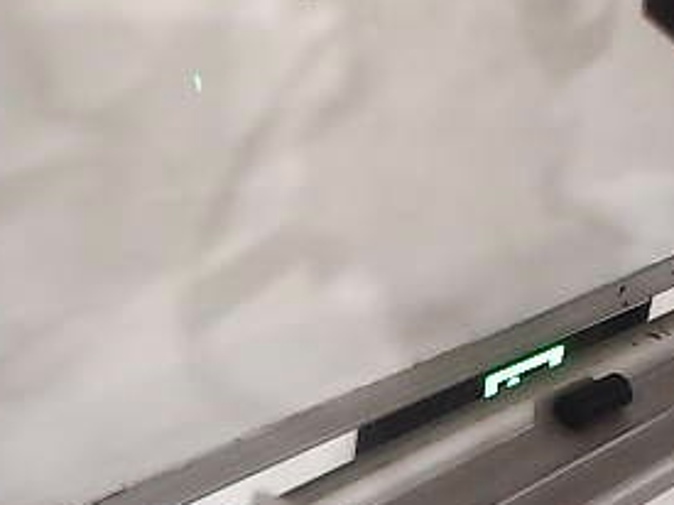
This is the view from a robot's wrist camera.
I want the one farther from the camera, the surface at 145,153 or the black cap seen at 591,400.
That would be the black cap seen at 591,400.

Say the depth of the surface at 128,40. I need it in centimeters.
The camera is 27.6 cm from the surface at 128,40.

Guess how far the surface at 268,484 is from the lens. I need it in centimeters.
The camera is 40.8 cm from the surface at 268,484.

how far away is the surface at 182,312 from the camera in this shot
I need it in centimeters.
The surface at 182,312 sits about 33.9 cm away.

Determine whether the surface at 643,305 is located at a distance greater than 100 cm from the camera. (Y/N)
N

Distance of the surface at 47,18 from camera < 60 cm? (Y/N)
Y

